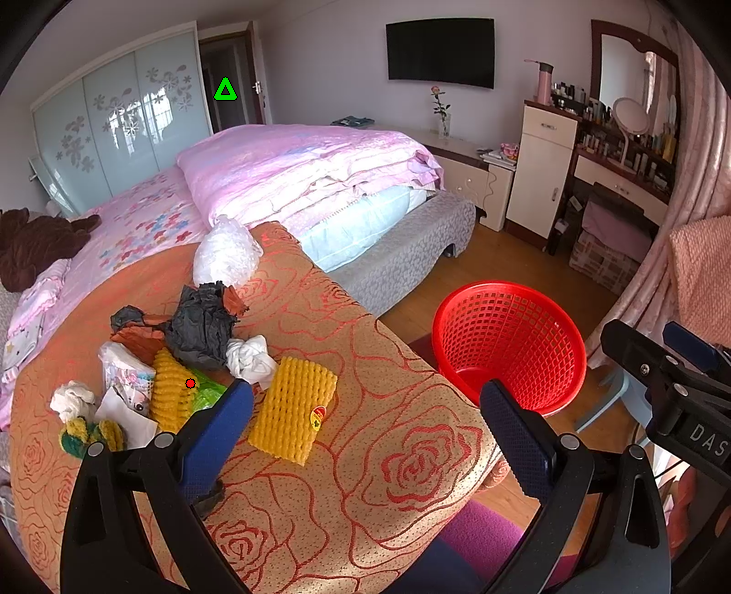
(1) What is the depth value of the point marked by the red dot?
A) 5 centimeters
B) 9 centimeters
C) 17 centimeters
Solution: C) 17 centimeters
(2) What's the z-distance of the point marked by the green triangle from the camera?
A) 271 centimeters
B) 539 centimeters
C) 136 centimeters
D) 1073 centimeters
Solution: A) 271 centimeters
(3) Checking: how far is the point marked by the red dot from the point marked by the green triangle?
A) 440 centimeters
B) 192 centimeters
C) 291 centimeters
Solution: A) 440 centimeters
